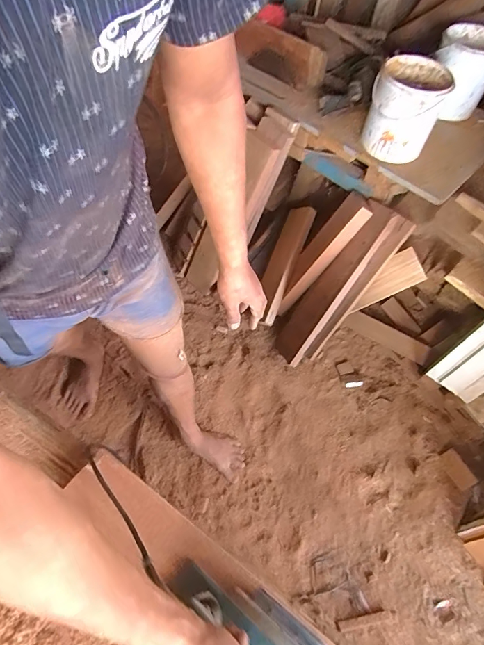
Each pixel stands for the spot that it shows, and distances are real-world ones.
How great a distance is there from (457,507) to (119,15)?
54.72 inches

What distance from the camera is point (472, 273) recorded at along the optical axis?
1107 mm

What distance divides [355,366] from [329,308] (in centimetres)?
25.1

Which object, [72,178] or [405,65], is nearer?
[72,178]

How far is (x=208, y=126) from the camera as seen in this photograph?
46.1cm

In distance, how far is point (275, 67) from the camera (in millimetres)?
1258

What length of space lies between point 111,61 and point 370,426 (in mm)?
1285

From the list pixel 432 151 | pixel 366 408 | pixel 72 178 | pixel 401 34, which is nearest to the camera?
pixel 72 178

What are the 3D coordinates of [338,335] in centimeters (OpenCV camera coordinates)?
(35.7, 4.8, 147.0)

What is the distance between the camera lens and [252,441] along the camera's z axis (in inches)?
50.27

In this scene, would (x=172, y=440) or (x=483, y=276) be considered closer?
(x=483, y=276)

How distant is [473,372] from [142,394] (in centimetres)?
104.4

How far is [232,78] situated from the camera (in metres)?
0.424

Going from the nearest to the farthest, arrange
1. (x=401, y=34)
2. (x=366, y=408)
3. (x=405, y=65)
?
1. (x=405, y=65)
2. (x=366, y=408)
3. (x=401, y=34)

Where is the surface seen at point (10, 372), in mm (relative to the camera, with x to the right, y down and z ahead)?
(-750, 161, 1286)

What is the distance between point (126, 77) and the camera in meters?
0.271

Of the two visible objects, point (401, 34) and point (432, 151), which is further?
point (401, 34)

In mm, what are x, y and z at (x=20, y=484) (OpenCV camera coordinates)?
(-180, 132, 323)

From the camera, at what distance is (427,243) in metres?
1.251

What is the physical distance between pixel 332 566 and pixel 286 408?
1.509 ft

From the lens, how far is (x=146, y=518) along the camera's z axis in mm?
562

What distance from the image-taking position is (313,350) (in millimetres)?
1377

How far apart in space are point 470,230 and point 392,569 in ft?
3.214
